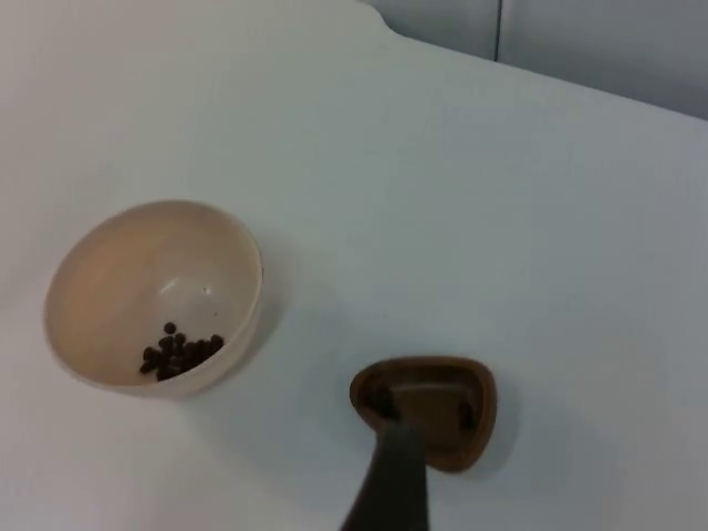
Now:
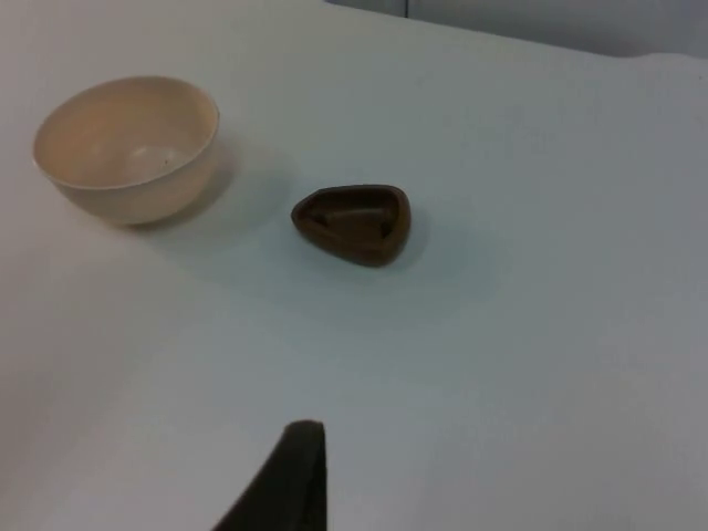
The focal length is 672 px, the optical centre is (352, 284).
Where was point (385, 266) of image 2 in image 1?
[466, 470]
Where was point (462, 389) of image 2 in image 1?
out of view
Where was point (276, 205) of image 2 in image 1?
[331, 362]
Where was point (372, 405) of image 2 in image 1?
out of view
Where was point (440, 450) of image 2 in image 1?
out of view
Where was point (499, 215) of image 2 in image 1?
[608, 392]
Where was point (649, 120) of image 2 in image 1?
out of view
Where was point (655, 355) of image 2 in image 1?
out of view
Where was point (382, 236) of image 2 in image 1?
[461, 425]
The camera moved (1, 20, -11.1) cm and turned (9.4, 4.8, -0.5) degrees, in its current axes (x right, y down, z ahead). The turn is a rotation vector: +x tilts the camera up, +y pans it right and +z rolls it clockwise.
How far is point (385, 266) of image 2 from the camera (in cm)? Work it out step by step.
Same point in image 1: (466, 470)
Lens distortion: small
Without the rotation = (466, 470) rotated by (-9.4, -4.8, 0.5) degrees = (412, 594)
Disparity in y = 594 - 266 = 328 px
Pixels from centre = 594 - 284 = 310 px
Depth = (focal length * move down - pixels from centre * move ahead) / disparity = (672 * 20 - 310 * (-11.1)) / 328 = (13440 - (-3441)) / 328 = 16881 / 328 = 51.5 cm
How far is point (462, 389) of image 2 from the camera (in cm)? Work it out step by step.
Same point in image 1: out of view, so can't triangulate
Estimated depth: about 44.0 cm
